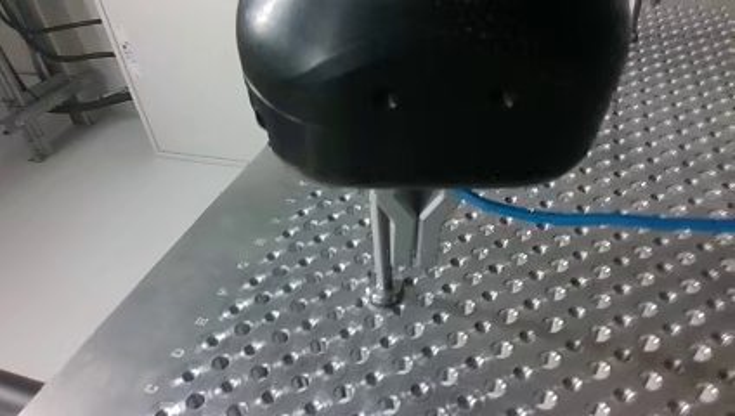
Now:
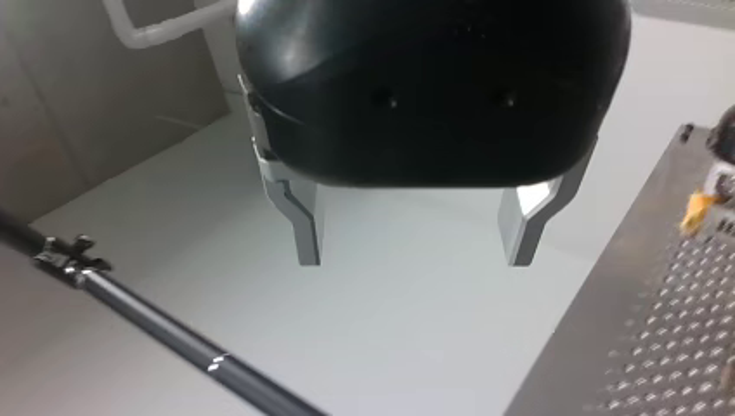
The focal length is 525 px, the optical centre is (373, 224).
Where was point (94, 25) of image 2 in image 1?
out of view
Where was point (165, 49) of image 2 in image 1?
out of view
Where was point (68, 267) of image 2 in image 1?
out of view
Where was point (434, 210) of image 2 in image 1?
[229, 168]
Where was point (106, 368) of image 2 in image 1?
out of view
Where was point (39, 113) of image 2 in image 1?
out of view
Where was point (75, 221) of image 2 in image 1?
out of view
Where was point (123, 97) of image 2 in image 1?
out of view
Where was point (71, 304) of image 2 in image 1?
out of view
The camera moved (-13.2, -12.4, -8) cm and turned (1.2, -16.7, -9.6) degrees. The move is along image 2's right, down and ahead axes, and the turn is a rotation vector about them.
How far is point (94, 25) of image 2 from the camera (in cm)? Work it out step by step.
In image 1: out of view, so can't triangulate
Depth ≈ 206.3 cm
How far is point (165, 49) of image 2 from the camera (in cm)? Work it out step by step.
In image 1: out of view, so can't triangulate
Depth ≈ 229.9 cm
